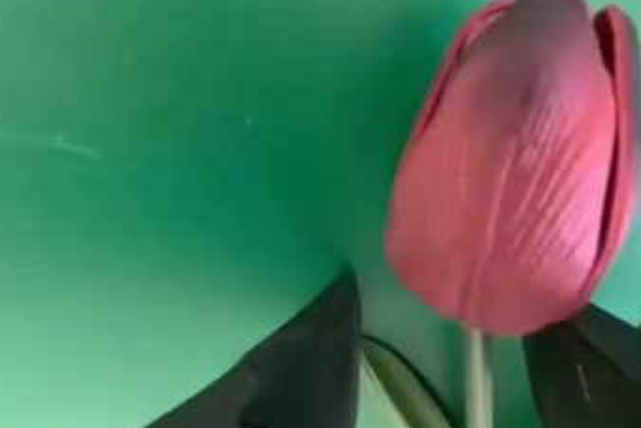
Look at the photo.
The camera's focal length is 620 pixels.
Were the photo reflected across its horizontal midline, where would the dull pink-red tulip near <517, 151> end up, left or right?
Right

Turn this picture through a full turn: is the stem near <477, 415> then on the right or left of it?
Right

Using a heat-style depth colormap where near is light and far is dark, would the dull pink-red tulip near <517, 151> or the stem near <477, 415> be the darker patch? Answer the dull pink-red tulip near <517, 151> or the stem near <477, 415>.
The stem

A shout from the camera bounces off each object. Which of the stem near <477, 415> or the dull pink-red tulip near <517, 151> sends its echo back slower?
The stem

